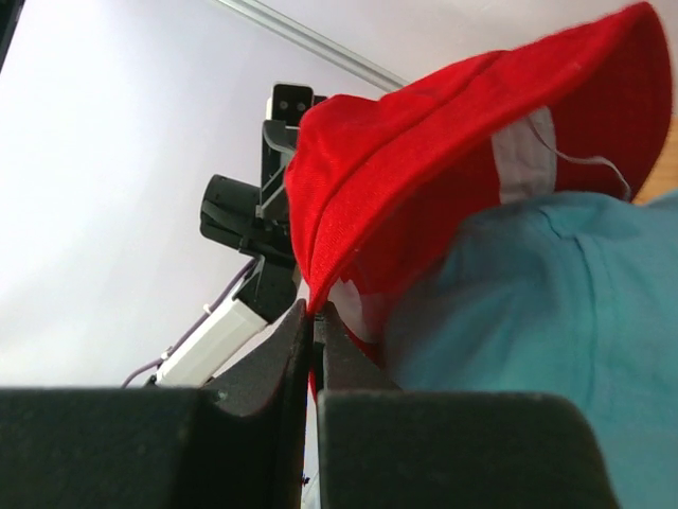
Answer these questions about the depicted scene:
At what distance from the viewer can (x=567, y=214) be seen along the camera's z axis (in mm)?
189

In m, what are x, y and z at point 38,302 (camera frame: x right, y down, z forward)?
(-0.639, 0.103, 0.955)

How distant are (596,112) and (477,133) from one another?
0.099 meters

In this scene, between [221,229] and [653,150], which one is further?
[221,229]

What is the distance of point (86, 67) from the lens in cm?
87.2

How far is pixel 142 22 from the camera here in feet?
2.826

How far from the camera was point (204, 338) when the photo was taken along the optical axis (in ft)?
1.833

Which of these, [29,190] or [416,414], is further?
[29,190]

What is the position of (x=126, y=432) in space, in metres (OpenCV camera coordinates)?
(-0.015, 0.013, 0.032)

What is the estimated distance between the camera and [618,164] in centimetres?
21.0

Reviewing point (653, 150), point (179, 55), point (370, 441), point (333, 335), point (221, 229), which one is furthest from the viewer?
point (179, 55)

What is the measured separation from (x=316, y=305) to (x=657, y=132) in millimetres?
171

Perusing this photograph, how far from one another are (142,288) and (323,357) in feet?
3.138

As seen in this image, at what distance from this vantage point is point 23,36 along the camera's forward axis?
33.84 inches

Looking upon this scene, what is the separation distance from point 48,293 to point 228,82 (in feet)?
1.913

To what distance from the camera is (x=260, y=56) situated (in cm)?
88.1

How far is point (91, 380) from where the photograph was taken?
990 mm

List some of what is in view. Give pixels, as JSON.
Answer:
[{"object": "red hat", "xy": [441, 138]}, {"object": "teal hat", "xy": [631, 350]}]
